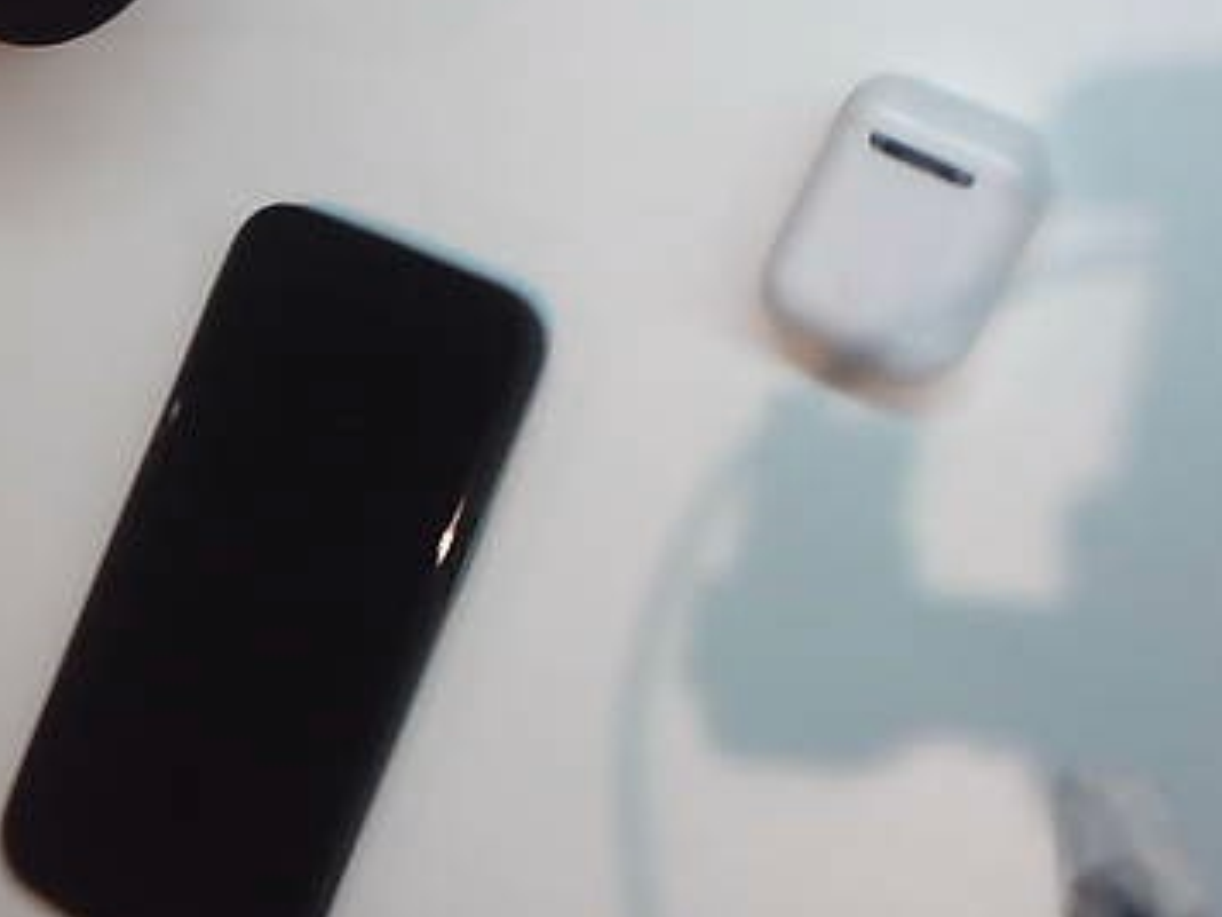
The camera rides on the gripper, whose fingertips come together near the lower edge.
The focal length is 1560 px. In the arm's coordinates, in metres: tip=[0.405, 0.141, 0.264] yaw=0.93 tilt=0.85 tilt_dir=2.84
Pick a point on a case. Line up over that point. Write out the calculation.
Case: at (901, 228)
Where the gripper would land: (972, 759)
Gap right in the picture ≈ -0.007 m
Gap up in the picture ≈ 0.098 m
Picture right, in the arm's axes = (cos(yaw), sin(yaw)) = (cos(0.93), sin(0.93)) = (0.598, 0.802)
Picture up, in the arm's axes = (-sin(yaw), cos(yaw)) = (-0.802, 0.598)
Move = gap right · picture right + gap up · picture up = -0.007 · (0.598, 0.802) + 0.098 · (-0.802, 0.598) = (-0.083, 0.053) m
New position = tip + move = (0.405, 0.141) + (-0.083, 0.053) = (0.322, 0.194) m
Length of the move = √((-0.083)² + 0.053²) = 0.098 m
Lined up already (within 0.02 m)? 0.098 ≥ 0.02, so no
